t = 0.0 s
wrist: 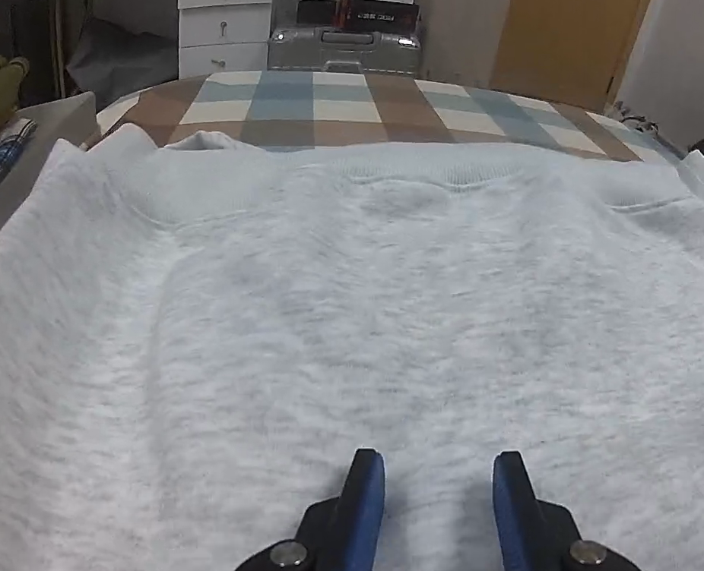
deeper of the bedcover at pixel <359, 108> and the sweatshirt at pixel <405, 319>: the bedcover
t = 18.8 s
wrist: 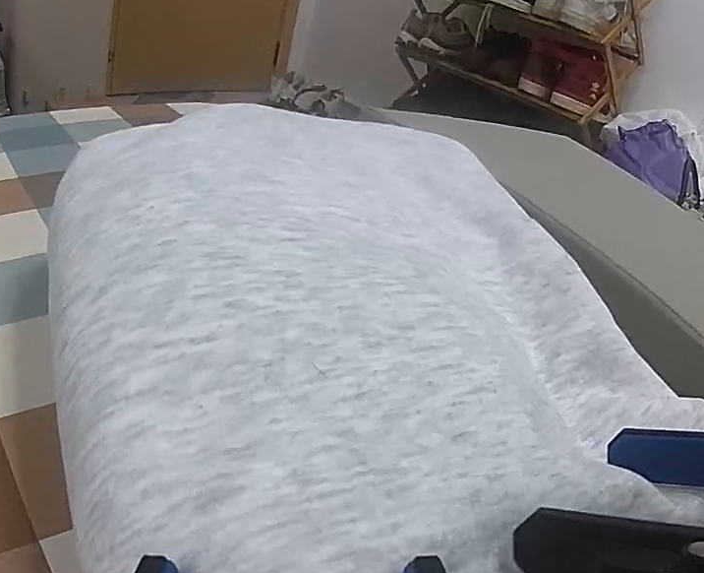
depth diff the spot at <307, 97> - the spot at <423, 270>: 1843 millimetres
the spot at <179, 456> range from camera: 127 millimetres
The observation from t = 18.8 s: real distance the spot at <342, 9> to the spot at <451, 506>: 2383 millimetres
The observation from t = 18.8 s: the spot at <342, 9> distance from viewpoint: 2216 millimetres
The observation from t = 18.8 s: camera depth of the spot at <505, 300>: 279 millimetres
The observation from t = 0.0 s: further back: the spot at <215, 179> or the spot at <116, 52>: the spot at <116, 52>
